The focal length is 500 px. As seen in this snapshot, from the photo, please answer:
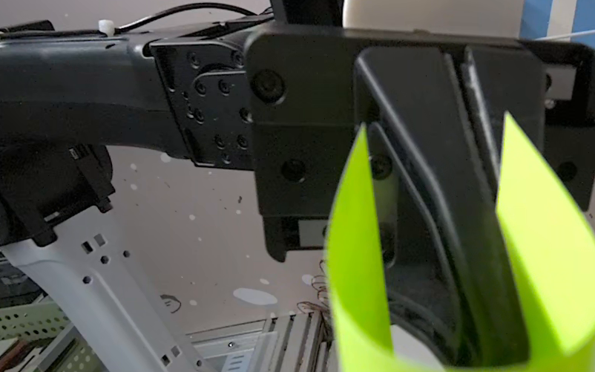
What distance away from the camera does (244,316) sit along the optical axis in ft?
2.85

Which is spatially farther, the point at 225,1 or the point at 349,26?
the point at 225,1

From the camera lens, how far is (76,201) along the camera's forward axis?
440 millimetres

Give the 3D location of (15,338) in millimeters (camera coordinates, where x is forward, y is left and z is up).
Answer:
(958, 423, -235)

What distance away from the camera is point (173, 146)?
291mm

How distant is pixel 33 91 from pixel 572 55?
0.30 metres

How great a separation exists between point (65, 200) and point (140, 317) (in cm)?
10.3

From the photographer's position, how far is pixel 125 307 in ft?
1.51

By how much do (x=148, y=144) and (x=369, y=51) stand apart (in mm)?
203

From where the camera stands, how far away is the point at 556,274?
0.199ft

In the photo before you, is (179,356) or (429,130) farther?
(179,356)

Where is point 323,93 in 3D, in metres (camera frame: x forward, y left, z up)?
(0.137, -0.008, 0.022)

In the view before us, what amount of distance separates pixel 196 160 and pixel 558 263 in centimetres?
23.8

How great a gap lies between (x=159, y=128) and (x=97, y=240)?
189 mm

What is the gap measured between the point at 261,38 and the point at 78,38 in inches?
8.63

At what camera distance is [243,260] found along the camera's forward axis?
0.83 meters

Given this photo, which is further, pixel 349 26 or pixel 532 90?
pixel 349 26

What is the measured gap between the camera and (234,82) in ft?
0.81

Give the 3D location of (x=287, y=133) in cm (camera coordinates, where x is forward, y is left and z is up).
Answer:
(14.4, 0.1, 1.3)

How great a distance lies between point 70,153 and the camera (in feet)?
1.44

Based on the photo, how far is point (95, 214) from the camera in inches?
17.76

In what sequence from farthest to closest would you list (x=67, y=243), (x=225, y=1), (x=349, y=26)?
(x=225, y=1)
(x=67, y=243)
(x=349, y=26)

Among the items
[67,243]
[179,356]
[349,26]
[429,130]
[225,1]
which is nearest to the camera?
[429,130]
